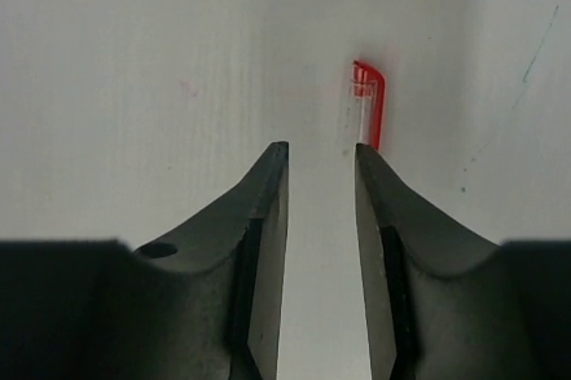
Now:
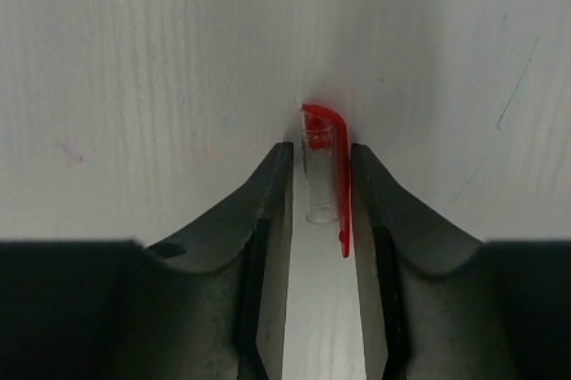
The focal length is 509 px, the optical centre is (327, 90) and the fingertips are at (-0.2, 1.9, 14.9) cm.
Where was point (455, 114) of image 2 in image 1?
[482, 71]
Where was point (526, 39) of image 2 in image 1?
[546, 9]
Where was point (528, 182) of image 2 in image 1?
[547, 133]
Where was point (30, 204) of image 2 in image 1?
[153, 131]
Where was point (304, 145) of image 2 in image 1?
[350, 93]
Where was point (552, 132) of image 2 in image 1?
[568, 89]
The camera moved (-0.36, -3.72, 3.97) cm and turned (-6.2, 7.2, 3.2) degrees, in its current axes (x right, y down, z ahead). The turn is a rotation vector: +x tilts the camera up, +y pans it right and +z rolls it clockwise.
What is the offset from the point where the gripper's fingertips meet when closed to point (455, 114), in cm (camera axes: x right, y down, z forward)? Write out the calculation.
Match in image 1: (482, 71)
Lens distortion: small
Corrected for the turn = (482, 71) rotated by (6.2, -7.2, -3.2) degrees = (413, 10)
Parallax in y = 10 − 114 = -104 px
Pixels from centre = 10 − 90 = -80 px
Depth = (focal length × move down − pixels from centre × move ahead) ÷ parallax = (509 × (-3.72) − (-80) × 3.97) ÷ (-104) = (-1893.48 − (-317.6)) ÷ (-104) = -1575.88 ÷ (-104) = 15.2 cm
Right of the camera = (x − centre x) × depth ÷ focal length = (455 − 327) × 15.2 ÷ 509 = 3.8 cm
Down from the camera = (y − centre y) × depth ÷ focal length = (114 − 90) × 15.2 ÷ 509 = 0.7 cm
From the fingertips = (right, down, depth) − fingertips = (3.8, 0.7, 15.2) − (-0.2, 1.9, 14.9) = (4.0, -1.2, 0.3) cm
Would the fingertips close on that exact spot? maybe
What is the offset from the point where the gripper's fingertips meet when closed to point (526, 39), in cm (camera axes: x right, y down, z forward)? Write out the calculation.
Match in image 1: (546, 9)
Lens distortion: small
Corrected for the turn = (546, 9) rotated by (6.2, -7.2, -3.2) degrees = (472, -54)
Parallax in y = -54 − 39 = -93 px
Pixels from centre = -54 − 90 = -144 px
Depth = (focal length × move down − pixels from centre × move ahead) ÷ parallax = (509 × (-3.72) − (-144) × 3.97) ÷ (-93) = (-1893.48 − (-571.68)) ÷ (-93) = -1321.8 ÷ (-93) = 14.2 cm
Right of the camera = (x − centre x) × depth ÷ focal length = (526 − 327) × 14.2 ÷ 509 = 5.6 cm
Down from the camera = (y − centre y) × depth ÷ focal length = (39 − 90) × 14.2 ÷ 509 = -1.4 cm
From the fingertips = (right, down, depth) − fingertips = (5.6, -1.4, 14.2) − (-0.2, 1.9, 14.9) = (5.8, -3.3, -0.7) cm
Would the fingertips close on that exact spot? no
